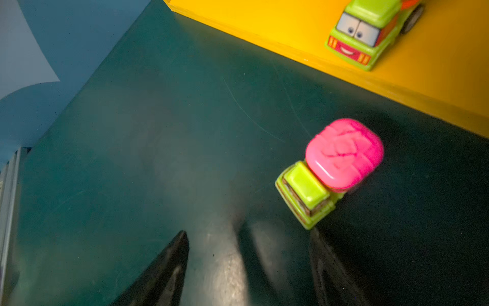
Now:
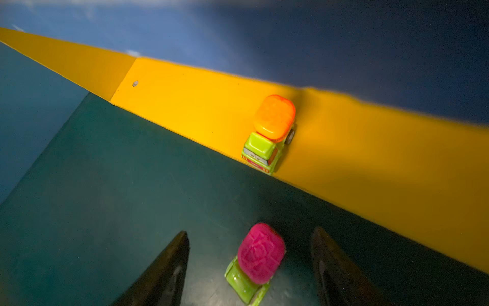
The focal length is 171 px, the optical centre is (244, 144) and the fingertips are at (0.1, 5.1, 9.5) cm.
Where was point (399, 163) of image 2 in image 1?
out of view
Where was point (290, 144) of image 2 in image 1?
[407, 34]
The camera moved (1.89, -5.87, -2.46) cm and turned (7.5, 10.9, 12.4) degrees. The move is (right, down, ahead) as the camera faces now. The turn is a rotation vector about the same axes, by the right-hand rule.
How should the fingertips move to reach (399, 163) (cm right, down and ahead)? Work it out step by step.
Match in image 1: out of view, so can't triangulate
Depth by eye ≈ 11.7 cm
Right of the camera = (x - centre x) × depth / focal length = (399 - 244) × 11.7 / 171 = 10.6 cm
Down from the camera = (y - centre y) × depth / focal length = (163 - 144) × 11.7 / 171 = 1.3 cm
Offset = (right, down, depth) - fingertips = (10.6, 1.3, 11.7) - (0.1, 5.1, 9.5) = (10.5, -3.8, 2.2) cm
Would closing now pinch that exact spot? no
